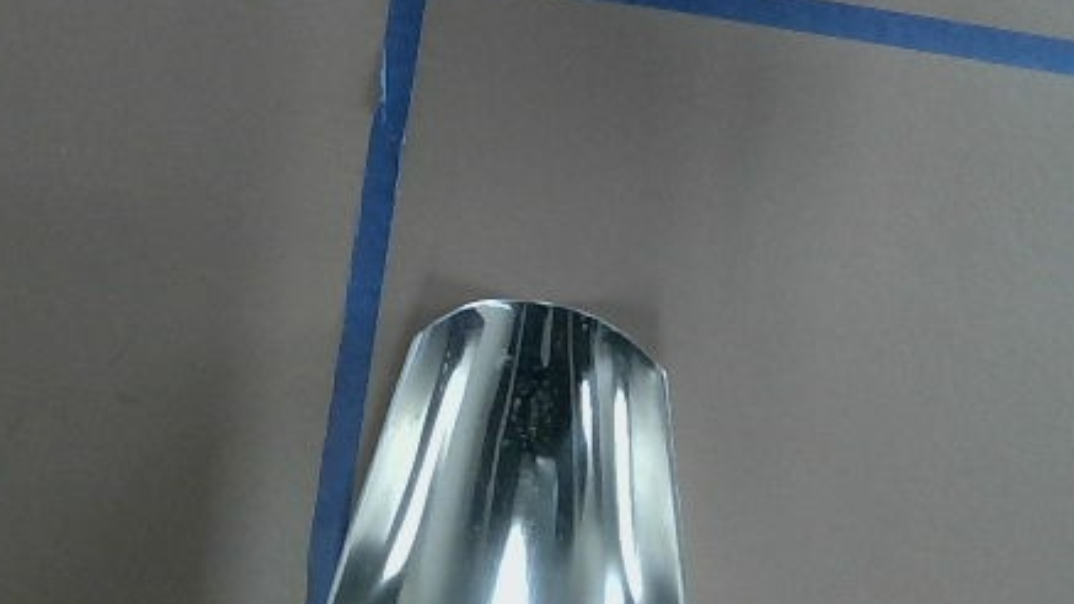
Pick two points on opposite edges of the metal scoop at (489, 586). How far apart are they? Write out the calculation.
Physical span ≈ 9.8 cm
Opposite edges: (333, 586), (684, 586)
Span in pixels = 684 - 333 = 351 px
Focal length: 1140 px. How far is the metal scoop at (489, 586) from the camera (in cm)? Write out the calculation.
Depth = focal length · physical span / span in pixels = 1140 · 9.8 / 351 = 31.8 cm
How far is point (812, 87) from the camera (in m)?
0.331
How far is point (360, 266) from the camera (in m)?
0.326
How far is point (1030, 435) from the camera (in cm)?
33.8
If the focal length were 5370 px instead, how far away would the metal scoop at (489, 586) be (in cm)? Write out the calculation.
Depth = focal length · physical span / span in pixels = 5370 · 9.8 / 351 = 149.9 cm
